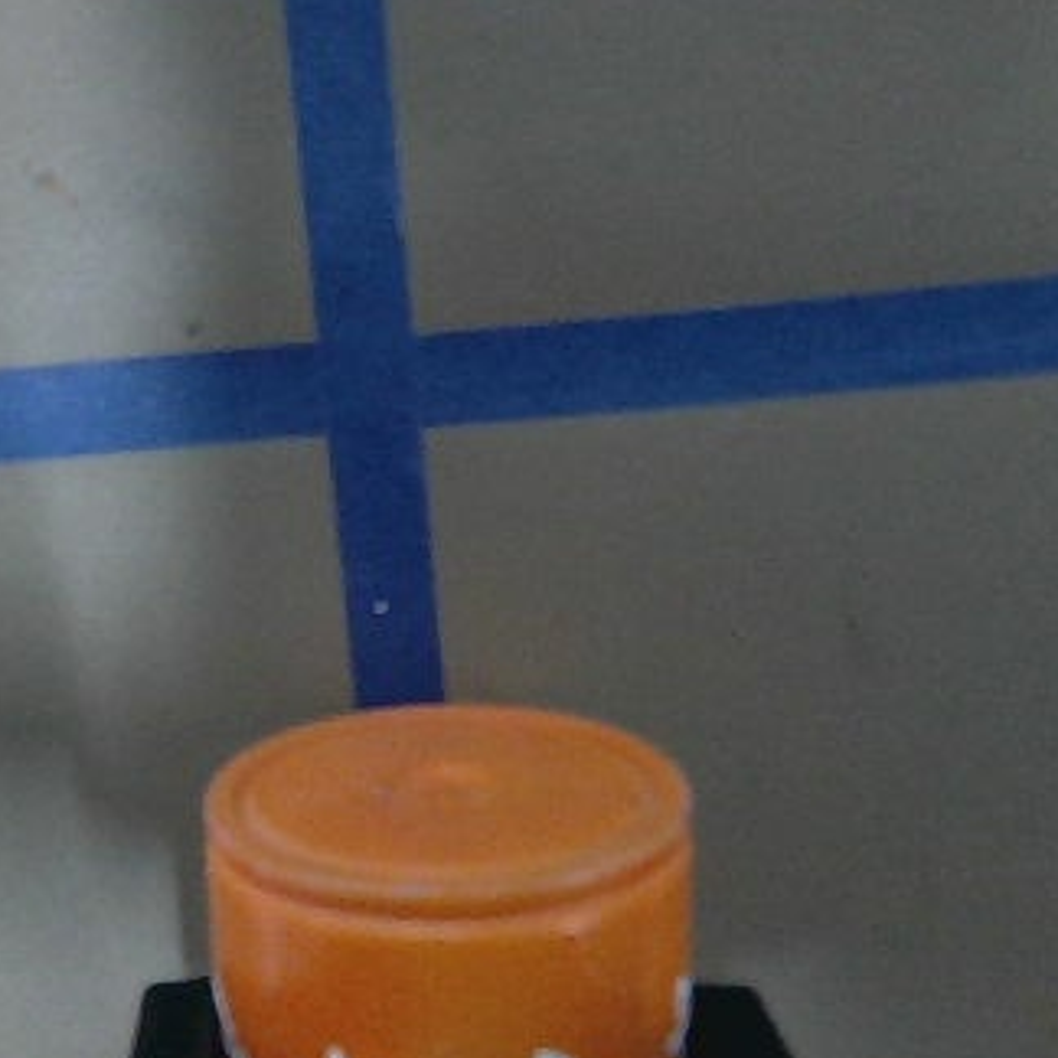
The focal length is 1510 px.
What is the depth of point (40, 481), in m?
0.163
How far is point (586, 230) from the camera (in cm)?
15.4
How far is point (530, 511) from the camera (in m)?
0.161
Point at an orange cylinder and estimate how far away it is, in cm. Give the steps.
Location: (452, 922)
Opposite edges: (220, 997), (687, 997)
Size in pixels = 687 - 220 = 467 px
Real size ≈ 4.3 cm
Depth = focal length · real size / size in pixels = 1510 · 4.3 / 467 = 13.9 cm
